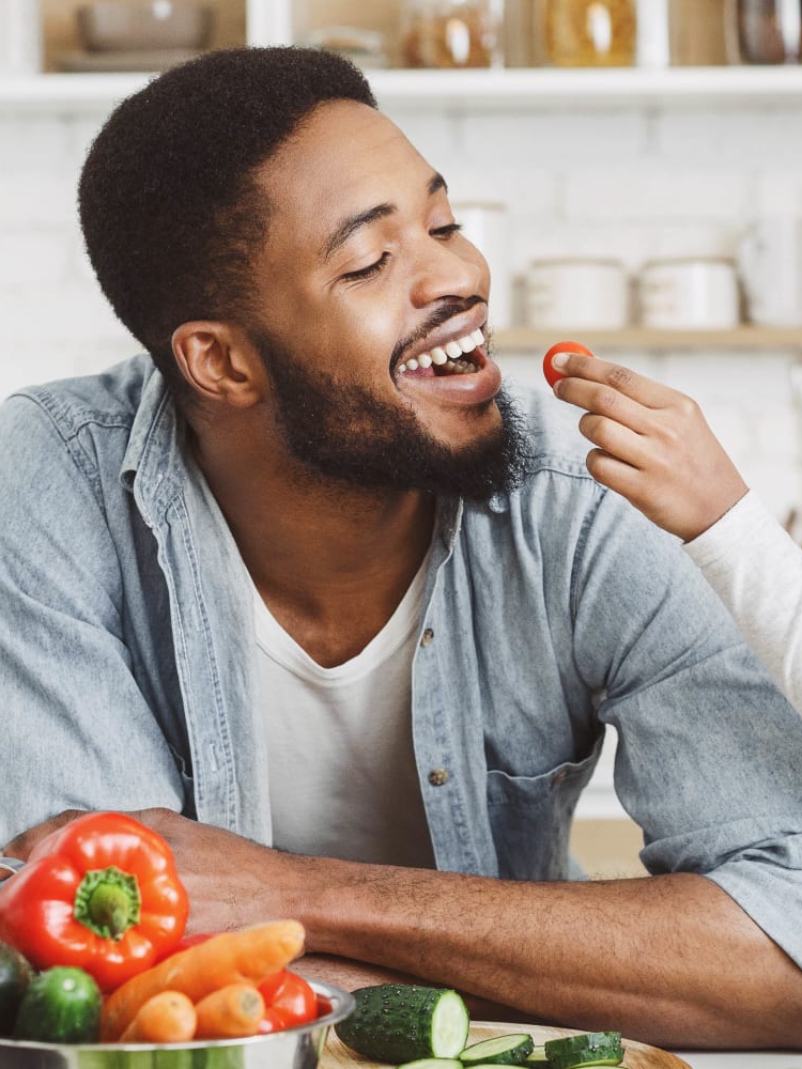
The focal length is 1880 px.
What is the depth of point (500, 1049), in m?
1.170
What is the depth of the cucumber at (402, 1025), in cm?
116.7
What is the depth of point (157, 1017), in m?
0.953
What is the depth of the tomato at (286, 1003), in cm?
100.7
